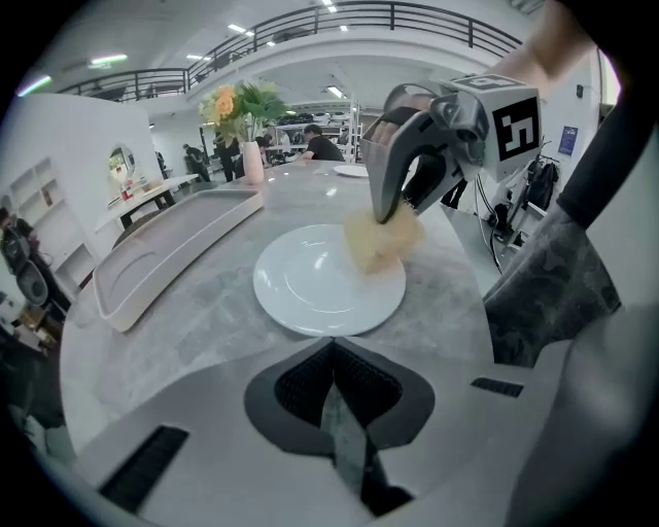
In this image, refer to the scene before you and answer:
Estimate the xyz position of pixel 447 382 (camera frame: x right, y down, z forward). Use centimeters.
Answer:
(9.1, 9.5, 8.6)

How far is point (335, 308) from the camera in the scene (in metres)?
0.130

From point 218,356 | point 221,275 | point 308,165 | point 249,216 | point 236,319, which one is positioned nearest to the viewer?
point 218,356

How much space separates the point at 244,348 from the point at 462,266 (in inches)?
10.81

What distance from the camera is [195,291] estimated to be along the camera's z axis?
0.449 ft

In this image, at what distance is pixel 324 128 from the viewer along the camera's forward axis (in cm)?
240.4

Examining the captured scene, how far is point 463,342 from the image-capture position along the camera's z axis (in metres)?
0.108

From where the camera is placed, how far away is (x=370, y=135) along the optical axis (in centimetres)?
14.9

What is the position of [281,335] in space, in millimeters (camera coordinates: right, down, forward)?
(-40, 59, 115)

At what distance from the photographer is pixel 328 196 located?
0.341 meters

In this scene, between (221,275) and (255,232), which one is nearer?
(221,275)

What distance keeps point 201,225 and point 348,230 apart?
256mm

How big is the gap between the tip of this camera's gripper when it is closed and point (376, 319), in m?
0.031

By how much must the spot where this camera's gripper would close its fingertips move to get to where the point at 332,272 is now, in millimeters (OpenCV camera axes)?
(-7, -43, 53)

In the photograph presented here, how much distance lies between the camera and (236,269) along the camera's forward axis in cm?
16.5

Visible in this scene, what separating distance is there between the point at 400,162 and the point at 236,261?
0.205 meters

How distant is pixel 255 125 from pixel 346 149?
2887mm

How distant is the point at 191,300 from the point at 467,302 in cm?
30.3

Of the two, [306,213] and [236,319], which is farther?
[306,213]

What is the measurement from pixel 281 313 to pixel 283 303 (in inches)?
0.41

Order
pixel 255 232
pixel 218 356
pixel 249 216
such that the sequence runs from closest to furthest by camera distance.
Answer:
pixel 218 356 < pixel 255 232 < pixel 249 216

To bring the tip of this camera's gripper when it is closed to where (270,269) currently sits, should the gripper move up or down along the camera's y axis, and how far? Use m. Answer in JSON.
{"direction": "up", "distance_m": 0.046}

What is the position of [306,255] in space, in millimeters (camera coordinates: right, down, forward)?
(-29, -7, 179)

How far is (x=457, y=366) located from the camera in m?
0.094

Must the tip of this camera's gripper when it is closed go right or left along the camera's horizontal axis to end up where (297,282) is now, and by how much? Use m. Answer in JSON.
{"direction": "left", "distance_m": 0.041}

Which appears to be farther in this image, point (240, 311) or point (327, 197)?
point (327, 197)

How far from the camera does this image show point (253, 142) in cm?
35.6
